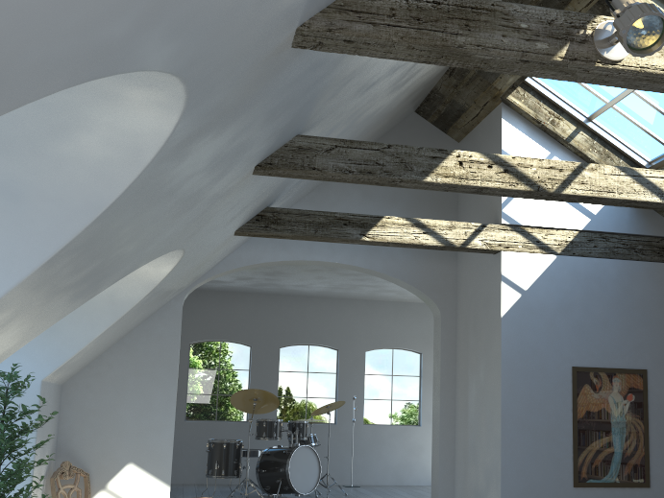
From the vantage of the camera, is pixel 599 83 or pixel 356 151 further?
pixel 356 151

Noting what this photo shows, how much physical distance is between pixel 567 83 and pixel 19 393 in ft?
16.9

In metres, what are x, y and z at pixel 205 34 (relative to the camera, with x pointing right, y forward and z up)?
(-0.39, 2.71, 0.67)

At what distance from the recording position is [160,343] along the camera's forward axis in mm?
8139

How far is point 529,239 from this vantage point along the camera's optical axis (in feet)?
25.0

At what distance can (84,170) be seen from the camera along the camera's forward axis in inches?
140

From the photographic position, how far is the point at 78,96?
316 centimetres

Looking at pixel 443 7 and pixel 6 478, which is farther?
pixel 6 478

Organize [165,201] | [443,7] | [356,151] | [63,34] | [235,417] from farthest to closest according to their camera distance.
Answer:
[235,417]
[356,151]
[165,201]
[443,7]
[63,34]

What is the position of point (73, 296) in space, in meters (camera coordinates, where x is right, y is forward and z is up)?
(-1.43, 4.81, -0.27)

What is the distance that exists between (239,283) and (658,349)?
6.58 metres

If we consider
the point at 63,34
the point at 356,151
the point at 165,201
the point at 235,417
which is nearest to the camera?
the point at 63,34

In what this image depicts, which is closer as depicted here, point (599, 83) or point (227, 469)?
point (599, 83)

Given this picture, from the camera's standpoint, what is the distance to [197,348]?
13367mm

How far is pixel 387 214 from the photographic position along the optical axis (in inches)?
345

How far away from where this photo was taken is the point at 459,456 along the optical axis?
326 inches

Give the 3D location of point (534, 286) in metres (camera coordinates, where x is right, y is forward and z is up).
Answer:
(1.82, 7.53, -0.34)

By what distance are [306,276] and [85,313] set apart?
517cm

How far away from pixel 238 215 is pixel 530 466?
10.8 feet

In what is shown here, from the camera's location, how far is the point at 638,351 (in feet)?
24.9

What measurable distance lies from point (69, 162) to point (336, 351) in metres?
10.5

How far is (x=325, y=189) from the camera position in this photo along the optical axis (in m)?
8.69

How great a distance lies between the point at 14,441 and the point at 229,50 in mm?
3940
